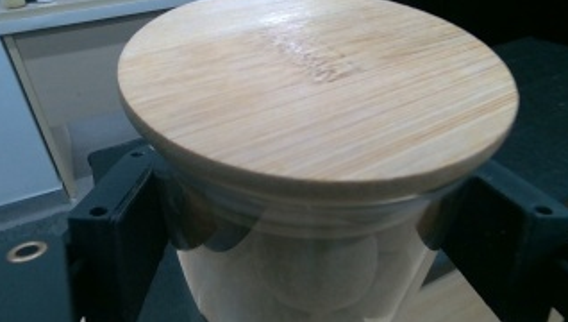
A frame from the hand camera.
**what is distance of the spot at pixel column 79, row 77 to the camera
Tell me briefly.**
Roughly 133 centimeters.

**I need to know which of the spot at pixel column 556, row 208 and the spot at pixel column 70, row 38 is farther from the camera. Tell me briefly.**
That's the spot at pixel column 70, row 38.

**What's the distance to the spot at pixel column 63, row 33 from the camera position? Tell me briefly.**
About 124 centimeters.

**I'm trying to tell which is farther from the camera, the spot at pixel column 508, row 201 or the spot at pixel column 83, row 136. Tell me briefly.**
The spot at pixel column 83, row 136.

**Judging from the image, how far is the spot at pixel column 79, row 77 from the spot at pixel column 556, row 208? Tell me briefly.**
151 centimeters

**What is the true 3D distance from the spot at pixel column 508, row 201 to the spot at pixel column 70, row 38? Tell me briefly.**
Somewhere around 147 centimeters.

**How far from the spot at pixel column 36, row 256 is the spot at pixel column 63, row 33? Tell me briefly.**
Approximately 145 centimeters.

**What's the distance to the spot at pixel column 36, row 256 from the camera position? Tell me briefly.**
That's 6 centimeters.

